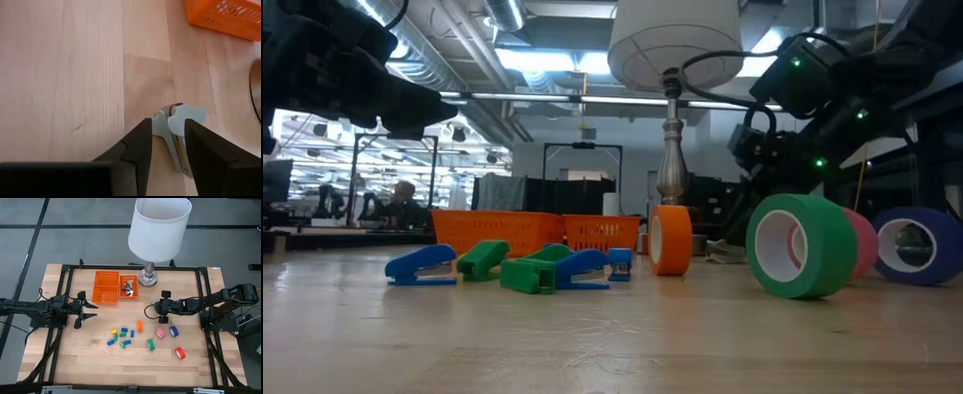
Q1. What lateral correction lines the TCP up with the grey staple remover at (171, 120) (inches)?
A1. The side-to-side move that centers the gripper on the grey staple remover at (171, 120) is 0.1 inches to the right.

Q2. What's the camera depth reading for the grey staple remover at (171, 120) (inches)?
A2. The grey staple remover at (171, 120) is at a depth of 4.8 inches.

